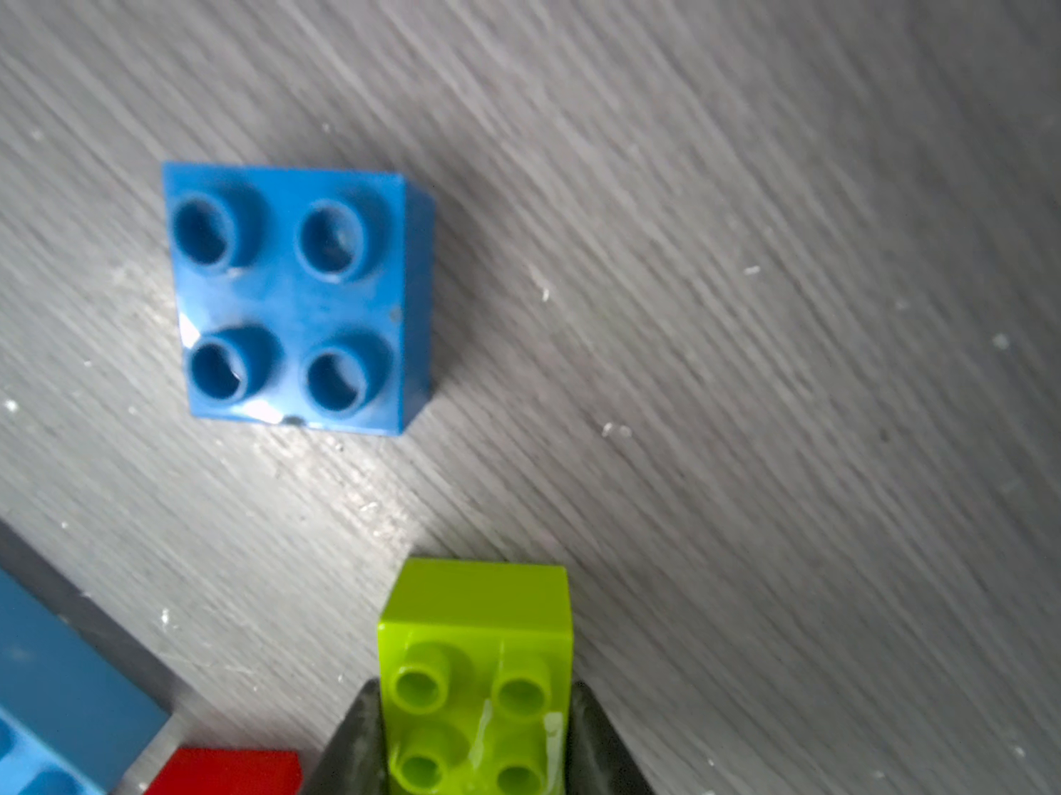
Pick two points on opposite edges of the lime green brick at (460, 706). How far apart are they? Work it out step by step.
True size ≈ 3.1 cm
Edge pixels: (383, 706), (567, 706)
Size in pixels = 567 − 383 = 184 px
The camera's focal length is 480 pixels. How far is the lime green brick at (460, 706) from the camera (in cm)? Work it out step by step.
Depth = focal length × true size / size in pixels = 480 × 3.1 / 184 = 8.1 cm
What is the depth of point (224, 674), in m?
0.108
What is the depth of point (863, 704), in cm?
9.3
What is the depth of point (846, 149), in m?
0.069
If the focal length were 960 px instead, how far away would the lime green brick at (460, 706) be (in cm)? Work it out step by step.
Depth = focal length × true size / size in pixels = 960 × 3.1 / 184 = 16.2 cm
